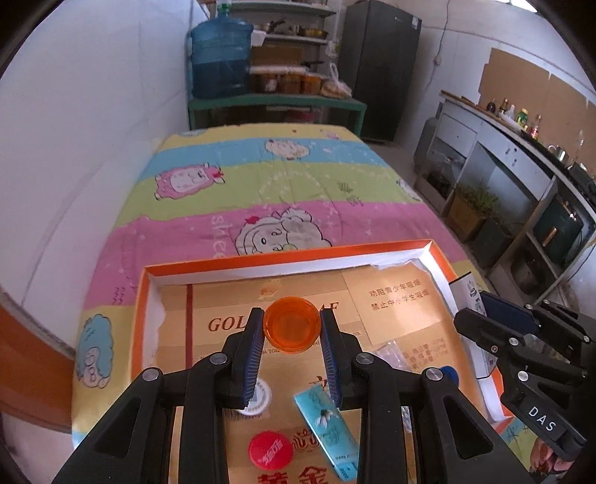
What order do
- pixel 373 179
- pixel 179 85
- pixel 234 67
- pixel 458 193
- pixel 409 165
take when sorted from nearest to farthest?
pixel 373 179
pixel 179 85
pixel 234 67
pixel 458 193
pixel 409 165

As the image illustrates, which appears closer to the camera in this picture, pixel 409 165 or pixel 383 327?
pixel 383 327

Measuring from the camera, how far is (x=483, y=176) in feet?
3.308

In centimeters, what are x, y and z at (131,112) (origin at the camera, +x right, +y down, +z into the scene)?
(-29.6, -26.1, 28.1)

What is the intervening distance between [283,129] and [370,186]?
292 millimetres

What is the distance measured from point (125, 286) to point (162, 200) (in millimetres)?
147

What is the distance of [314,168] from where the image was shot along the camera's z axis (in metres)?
0.375

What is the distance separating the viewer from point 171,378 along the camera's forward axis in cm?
6.6

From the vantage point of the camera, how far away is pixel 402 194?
354mm

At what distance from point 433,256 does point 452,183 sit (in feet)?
4.480

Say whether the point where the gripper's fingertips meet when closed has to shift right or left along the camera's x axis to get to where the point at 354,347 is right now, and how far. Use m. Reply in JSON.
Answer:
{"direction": "right", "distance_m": 0.025}

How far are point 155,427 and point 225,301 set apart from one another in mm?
153

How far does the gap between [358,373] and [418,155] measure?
6.329ft

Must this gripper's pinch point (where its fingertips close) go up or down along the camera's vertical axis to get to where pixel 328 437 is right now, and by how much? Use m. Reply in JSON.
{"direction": "down", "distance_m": 0.087}

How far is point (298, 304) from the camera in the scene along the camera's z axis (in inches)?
4.68

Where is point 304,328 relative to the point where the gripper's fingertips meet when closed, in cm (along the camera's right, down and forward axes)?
(0.6, 0.3, -1.5)

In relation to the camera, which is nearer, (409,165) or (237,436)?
(237,436)

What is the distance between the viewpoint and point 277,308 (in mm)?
115

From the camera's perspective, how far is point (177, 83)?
535 millimetres

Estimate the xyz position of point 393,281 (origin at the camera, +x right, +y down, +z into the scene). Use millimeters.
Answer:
(104, 27, 224)

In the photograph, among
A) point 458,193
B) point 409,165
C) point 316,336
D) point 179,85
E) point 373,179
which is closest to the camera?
point 316,336

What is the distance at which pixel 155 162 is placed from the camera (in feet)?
1.220

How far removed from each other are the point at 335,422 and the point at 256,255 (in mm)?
144

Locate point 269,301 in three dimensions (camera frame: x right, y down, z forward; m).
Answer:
(-0.021, 0.041, 0.198)

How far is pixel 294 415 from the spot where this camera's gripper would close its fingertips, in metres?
0.080

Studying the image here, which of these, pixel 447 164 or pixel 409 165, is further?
pixel 409 165

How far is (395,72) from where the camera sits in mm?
1423
